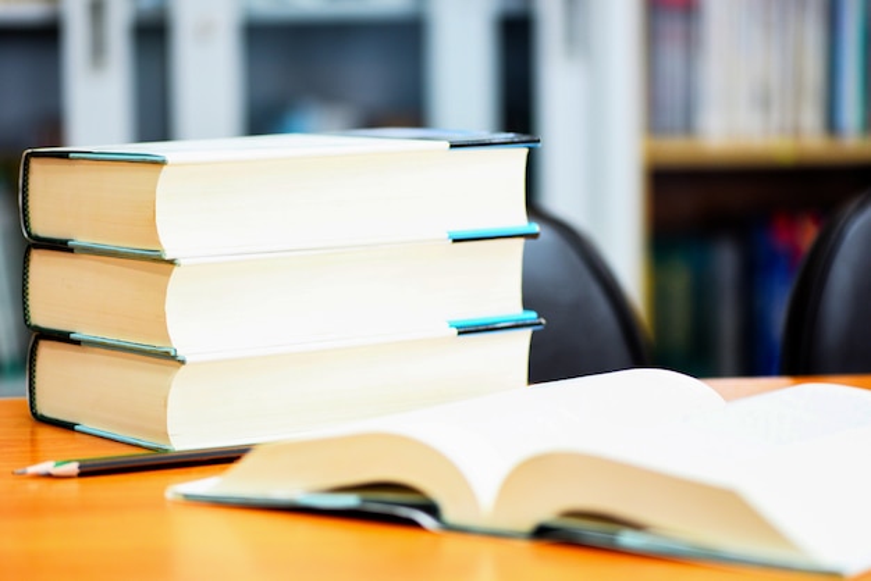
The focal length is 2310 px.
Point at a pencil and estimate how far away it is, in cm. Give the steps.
Pixel: (132, 463)
Opposite edges: (13, 471), (249, 449)
Apparent size = √((249 − 13)² + (471 − 449)²) = 237 px
Actual size ≈ 11.1 cm
Depth = focal length × actual size ÷ apparent size = 2310 × 11.1 ÷ 237 = 108.2 cm
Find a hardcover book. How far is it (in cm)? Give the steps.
Pixel: (274, 191)
Opposite edges: (24, 203), (525, 182)
Apparent size = √((525 − 24)² + (203 − 182)²) = 501 px
Actual size ≈ 24.6 cm
Depth = focal length × actual size ÷ apparent size = 2310 × 24.6 ÷ 501 = 113.4 cm
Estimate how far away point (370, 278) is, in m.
1.147
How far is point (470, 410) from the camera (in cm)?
102.2
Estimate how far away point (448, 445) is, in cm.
95.7
